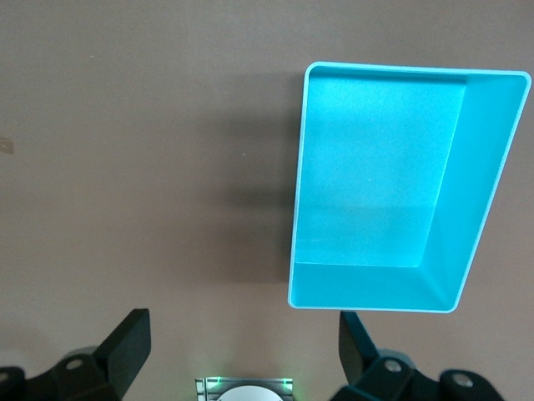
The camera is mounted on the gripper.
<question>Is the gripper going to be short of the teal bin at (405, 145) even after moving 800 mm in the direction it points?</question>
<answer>No</answer>
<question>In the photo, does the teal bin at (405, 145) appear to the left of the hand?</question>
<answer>No</answer>
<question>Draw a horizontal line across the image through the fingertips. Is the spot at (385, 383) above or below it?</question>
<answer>Below</answer>
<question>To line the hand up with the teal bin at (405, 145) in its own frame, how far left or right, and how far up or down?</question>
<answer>Right 210 mm, up 105 mm</answer>
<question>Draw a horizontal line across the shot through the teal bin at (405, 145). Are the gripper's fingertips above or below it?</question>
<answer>Below</answer>
